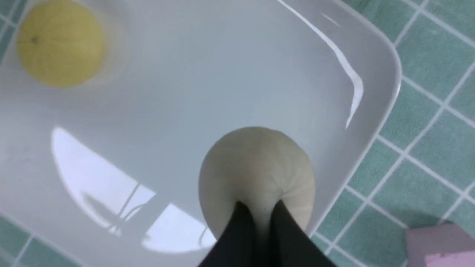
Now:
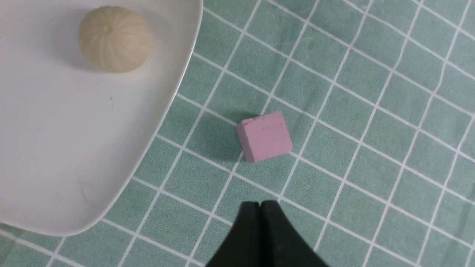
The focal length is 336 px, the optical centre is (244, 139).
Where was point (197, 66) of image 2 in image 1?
[367, 147]
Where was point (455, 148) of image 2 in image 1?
out of view
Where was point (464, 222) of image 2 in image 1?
out of view
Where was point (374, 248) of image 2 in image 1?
out of view
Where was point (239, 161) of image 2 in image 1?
out of view
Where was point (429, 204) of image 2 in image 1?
out of view
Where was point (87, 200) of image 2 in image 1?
out of view
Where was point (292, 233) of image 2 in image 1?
on the gripper
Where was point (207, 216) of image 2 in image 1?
out of view
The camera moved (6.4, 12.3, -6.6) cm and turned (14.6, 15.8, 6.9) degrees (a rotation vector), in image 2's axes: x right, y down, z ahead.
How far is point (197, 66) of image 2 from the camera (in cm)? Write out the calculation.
Same point in image 1: (367, 147)
Lens distortion: small
Corrected for the turn = (367, 147) rotated by (-14.6, -15.8, -6.9) degrees = (277, 223)
Shift in y = 223 - 66 = 157 px
Pixels from centre = 223 - 139 = 84 px
Depth = (focal length * move down - pixels from centre * move ahead) / shift = (336 * 12.3 - 84 * (-6.6)) / 157 = (4132.8 - (-554.4)) / 157 = 4687.2 / 157 = 29.9 cm
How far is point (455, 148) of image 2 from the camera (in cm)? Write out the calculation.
Same point in image 1: out of view, so can't triangulate
Estimated depth ~ 33.2 cm
